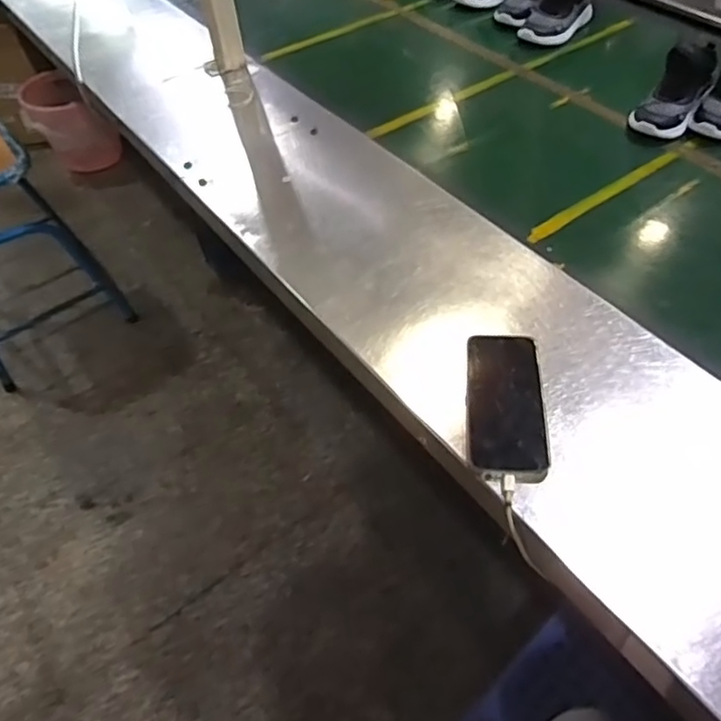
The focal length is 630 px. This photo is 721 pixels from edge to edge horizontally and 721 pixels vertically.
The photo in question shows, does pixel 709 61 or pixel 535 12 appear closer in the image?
pixel 709 61

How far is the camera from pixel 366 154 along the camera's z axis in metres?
0.895

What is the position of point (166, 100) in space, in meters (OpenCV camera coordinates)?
(-0.314, -0.423, 1.016)

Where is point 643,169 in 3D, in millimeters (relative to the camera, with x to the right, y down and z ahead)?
(423, -285, 899)

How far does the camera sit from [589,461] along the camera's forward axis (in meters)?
0.587

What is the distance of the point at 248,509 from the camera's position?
1319 mm

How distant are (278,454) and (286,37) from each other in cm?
85.8

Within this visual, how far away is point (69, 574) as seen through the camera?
4.178ft

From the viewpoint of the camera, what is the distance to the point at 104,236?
1.806 metres

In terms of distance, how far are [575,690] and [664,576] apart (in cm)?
47.1

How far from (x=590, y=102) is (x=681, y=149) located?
0.183 meters

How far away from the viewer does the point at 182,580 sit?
1.241 metres

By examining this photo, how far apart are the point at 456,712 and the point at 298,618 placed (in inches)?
12.53

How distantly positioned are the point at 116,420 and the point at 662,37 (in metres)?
1.387

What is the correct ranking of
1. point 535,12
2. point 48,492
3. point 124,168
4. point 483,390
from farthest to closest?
1. point 124,168
2. point 48,492
3. point 535,12
4. point 483,390

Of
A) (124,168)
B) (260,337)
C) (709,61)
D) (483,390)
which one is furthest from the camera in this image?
(124,168)

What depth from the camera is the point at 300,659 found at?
1163mm

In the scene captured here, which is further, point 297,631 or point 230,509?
point 230,509

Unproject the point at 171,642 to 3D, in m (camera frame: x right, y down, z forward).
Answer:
(-0.329, 0.493, 1.171)

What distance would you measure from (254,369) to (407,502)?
19.65 inches

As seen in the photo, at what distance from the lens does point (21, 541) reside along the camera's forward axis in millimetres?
1305

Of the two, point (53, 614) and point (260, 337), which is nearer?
point (53, 614)

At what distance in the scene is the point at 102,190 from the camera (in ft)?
6.108
